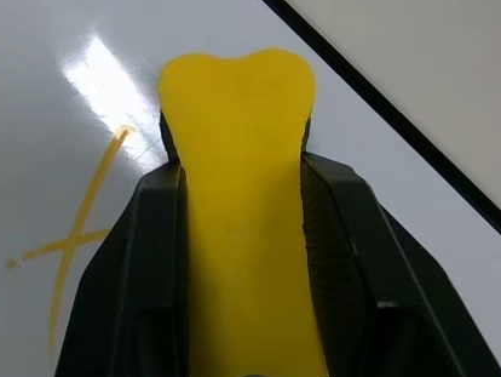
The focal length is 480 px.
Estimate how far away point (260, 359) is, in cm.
8.1
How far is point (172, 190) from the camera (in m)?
0.077
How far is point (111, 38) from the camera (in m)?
0.128
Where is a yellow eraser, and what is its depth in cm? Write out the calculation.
Position in the image: (237, 206)
Endpoints: (235, 57), (250, 374)
Apparent size = sqrt((250 - 235)**2 + (374 - 57)**2) = 317 px
True size ~ 6.1 cm
Depth = focal length * true size / apparent size = 480 * 6.1 / 317 = 9.2 cm
